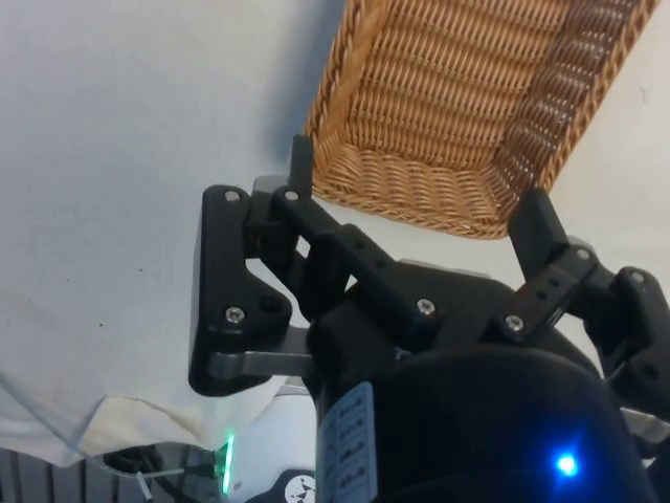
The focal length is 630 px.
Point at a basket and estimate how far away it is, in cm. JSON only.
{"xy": [460, 95], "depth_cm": 49.3}
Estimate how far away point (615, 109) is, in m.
0.519
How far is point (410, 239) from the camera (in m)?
0.591
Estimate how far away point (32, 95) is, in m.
0.500
